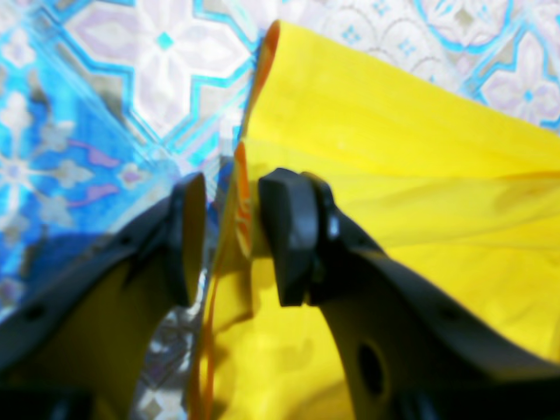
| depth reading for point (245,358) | 15.7 centimetres |
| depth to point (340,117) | 16.9 centimetres |
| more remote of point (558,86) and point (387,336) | point (558,86) |
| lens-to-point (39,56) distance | 13.1 centimetres |
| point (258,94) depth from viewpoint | 15.8 centimetres |
